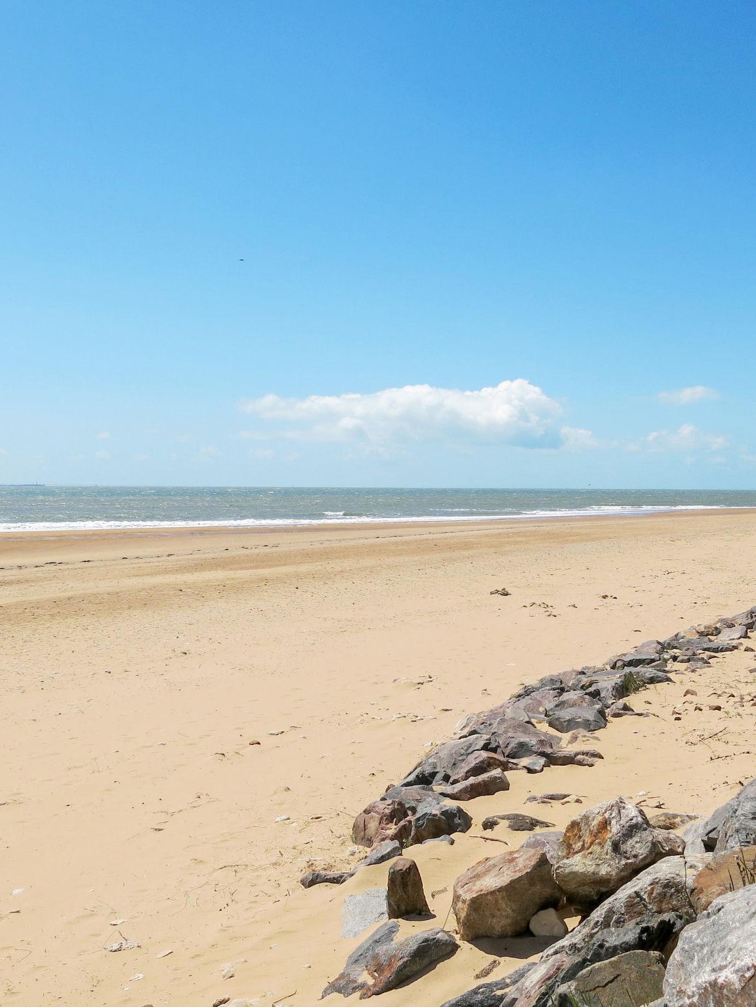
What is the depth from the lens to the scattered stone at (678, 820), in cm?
484.4
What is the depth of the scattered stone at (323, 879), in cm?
526.6
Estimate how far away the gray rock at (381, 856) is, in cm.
526.2
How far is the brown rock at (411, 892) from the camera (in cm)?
438.3
